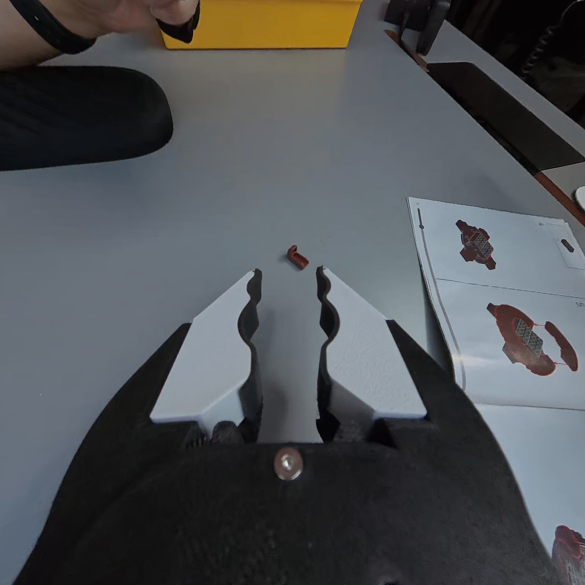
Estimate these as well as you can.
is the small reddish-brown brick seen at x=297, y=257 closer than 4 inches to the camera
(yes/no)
No.
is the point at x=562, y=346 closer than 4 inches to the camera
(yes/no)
No.
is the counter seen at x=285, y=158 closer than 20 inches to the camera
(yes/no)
Yes.
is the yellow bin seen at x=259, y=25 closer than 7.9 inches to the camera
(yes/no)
No.
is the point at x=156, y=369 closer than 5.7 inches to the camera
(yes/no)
Yes.
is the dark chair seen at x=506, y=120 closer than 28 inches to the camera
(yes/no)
Yes.
